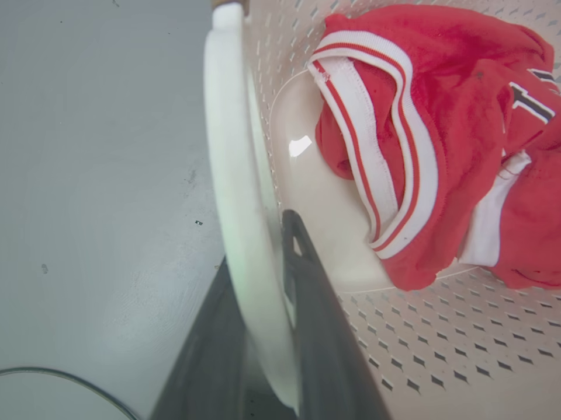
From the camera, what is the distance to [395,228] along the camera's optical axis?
22.2 cm

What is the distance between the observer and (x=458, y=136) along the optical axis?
18.5 cm

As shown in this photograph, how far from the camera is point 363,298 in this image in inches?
10.37

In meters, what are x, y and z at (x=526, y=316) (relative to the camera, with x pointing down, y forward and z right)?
(0.078, 0.205, 0.180)

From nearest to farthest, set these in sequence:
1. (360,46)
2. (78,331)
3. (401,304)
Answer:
(360,46) < (401,304) < (78,331)

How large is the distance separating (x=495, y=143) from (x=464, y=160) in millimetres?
20

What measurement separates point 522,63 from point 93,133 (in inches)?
19.12

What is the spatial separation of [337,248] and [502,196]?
0.441ft

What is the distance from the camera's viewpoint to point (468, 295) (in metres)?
0.24

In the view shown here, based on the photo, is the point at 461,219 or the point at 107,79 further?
the point at 107,79

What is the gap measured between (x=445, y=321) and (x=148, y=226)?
354 millimetres

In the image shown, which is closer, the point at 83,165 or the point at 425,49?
the point at 425,49

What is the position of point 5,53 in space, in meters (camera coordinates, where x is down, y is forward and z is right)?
(-0.229, 0.386, -0.402)

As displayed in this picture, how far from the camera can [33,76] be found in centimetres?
39.2

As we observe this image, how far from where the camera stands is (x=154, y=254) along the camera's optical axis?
0.39m

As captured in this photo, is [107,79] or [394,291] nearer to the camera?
[394,291]

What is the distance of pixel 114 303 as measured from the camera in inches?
14.28

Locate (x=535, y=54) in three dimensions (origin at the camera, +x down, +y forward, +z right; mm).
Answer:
(-111, 193, 182)

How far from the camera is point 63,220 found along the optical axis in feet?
1.30

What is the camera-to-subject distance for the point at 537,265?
0.20 meters

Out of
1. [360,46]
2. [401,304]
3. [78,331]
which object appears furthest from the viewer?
[78,331]

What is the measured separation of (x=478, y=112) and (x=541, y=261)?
0.12 meters

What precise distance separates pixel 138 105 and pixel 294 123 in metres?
0.26
